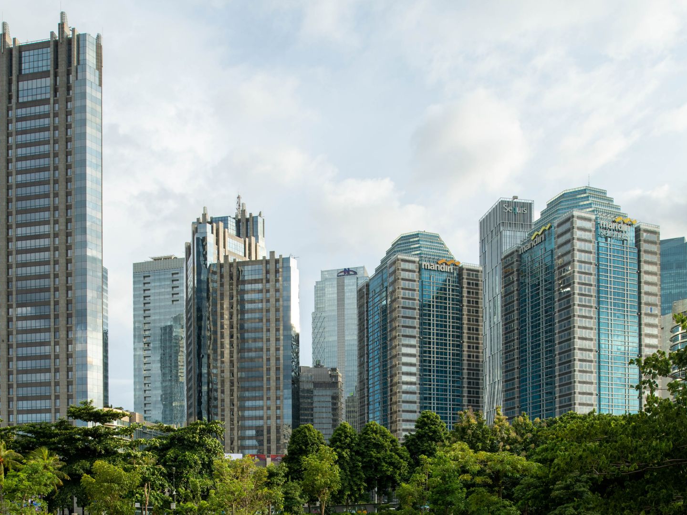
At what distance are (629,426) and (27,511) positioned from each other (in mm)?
50194

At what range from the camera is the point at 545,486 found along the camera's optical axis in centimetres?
7707

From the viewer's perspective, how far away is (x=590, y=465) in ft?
145

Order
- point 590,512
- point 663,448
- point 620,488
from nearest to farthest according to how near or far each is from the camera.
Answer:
point 663,448, point 620,488, point 590,512

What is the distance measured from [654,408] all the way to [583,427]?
18.0 ft

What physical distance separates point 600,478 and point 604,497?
1301mm

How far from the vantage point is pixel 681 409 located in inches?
1588

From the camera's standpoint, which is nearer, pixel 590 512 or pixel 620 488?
pixel 620 488

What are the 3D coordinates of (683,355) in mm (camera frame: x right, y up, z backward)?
(17472, -5042, -42383)

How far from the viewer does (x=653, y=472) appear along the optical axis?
139 feet

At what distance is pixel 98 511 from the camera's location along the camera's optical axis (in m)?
74.5

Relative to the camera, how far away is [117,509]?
73.9 m

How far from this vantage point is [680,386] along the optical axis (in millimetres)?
43682

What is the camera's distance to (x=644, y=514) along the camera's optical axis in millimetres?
40837

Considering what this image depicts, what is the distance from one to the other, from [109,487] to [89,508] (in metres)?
4.35

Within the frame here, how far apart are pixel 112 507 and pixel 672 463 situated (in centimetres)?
5193

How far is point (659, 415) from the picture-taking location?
41.6 meters

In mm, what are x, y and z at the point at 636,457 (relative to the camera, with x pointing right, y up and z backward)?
(14398, -9835, -40469)

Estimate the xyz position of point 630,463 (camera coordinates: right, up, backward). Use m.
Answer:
(14.43, -10.35, -41.28)

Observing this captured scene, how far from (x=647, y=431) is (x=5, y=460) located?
188 feet

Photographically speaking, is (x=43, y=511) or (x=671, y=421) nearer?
(x=671, y=421)

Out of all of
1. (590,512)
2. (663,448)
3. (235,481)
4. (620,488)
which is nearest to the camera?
(663,448)

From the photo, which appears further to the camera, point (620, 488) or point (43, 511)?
point (43, 511)
